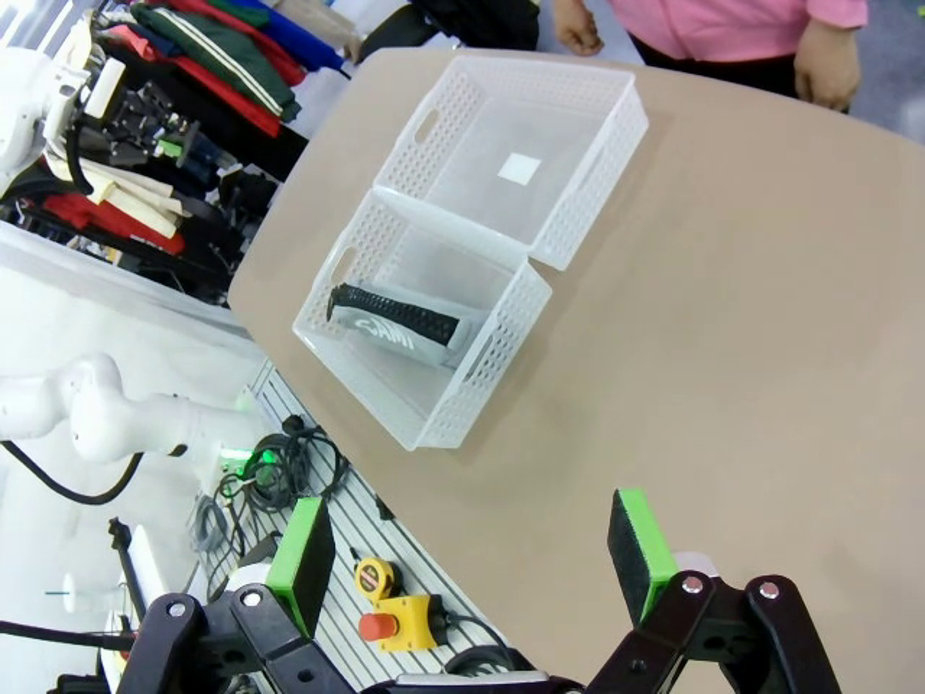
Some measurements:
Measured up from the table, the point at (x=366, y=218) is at 6.0 centimetres.
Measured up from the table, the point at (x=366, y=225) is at 5.4 centimetres.
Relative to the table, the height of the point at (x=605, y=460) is 0.0 centimetres.
